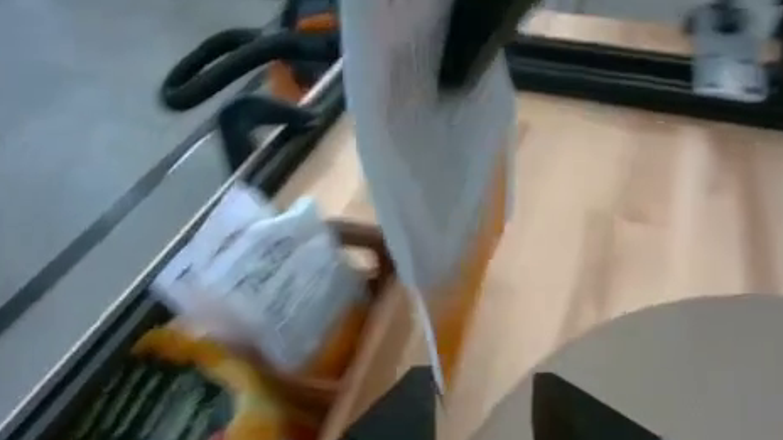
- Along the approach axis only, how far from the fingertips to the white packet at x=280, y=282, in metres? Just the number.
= 0.134
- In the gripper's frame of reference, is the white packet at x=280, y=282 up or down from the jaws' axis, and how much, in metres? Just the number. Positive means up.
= -0.021
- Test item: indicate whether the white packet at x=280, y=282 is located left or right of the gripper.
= left
